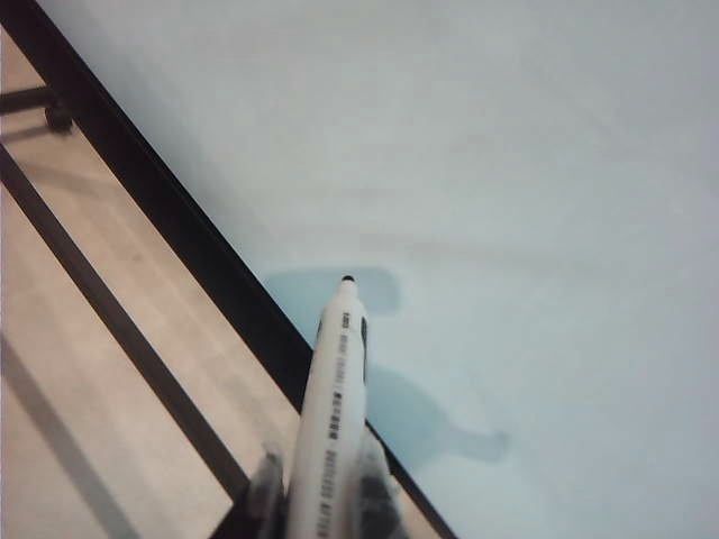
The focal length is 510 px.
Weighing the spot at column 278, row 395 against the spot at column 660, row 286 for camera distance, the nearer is the spot at column 660, row 286.
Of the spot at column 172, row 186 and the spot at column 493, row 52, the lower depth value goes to the spot at column 493, row 52.
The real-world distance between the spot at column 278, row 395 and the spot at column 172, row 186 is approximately 19.0 cm.
